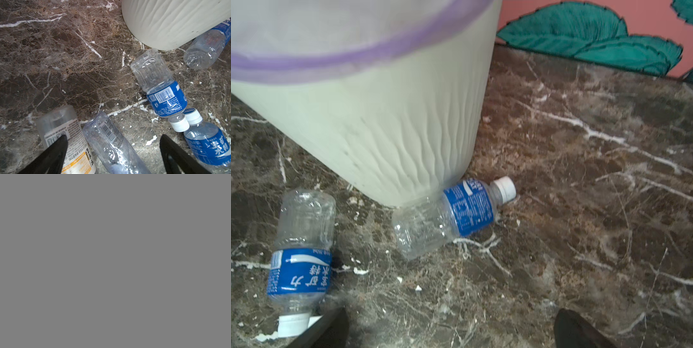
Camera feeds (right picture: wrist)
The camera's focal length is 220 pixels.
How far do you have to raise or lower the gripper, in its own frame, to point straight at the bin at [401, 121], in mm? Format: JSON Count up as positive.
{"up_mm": 64}
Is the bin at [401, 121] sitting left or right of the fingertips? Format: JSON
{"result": "left"}
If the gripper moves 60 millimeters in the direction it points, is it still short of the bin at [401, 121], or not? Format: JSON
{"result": true}
